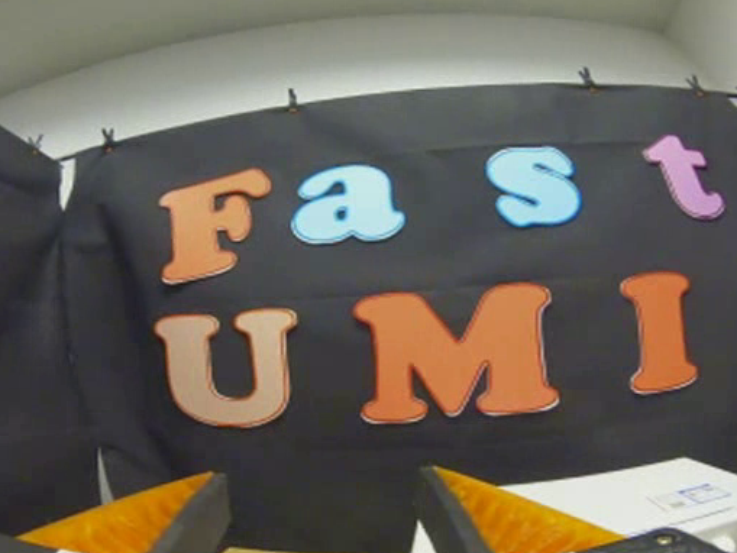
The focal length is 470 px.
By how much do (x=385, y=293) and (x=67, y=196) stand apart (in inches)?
42.73

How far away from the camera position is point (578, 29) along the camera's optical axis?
70.10 inches

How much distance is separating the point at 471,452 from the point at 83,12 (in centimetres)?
236.0

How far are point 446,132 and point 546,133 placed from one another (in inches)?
9.66

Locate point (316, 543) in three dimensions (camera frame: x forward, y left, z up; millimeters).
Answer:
(824, 92, -641)

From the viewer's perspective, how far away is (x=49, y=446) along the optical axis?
2.567 feet

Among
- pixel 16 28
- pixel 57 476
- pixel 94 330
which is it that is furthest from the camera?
pixel 16 28

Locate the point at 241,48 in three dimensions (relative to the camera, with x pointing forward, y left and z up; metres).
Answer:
(1.735, 0.519, 1.139)

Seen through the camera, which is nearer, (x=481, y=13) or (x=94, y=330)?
(x=94, y=330)

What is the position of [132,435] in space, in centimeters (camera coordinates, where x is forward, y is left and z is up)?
(94.9, 56.2, -43.7)

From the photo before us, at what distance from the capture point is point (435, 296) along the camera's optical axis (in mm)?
903

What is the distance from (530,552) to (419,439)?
0.798 metres

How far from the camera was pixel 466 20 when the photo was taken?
180.1 centimetres

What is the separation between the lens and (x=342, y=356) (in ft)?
2.905

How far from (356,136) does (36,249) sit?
36.43 inches

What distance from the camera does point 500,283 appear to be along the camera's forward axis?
894mm

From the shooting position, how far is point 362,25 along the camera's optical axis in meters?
1.796

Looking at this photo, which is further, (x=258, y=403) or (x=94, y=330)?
(x=94, y=330)

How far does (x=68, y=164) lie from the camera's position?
131.8cm

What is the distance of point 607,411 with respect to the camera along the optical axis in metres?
0.806

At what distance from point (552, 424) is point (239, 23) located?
2182 mm

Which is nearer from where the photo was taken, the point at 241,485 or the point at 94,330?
the point at 241,485

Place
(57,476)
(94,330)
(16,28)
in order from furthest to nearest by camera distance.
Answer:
1. (16,28)
2. (94,330)
3. (57,476)
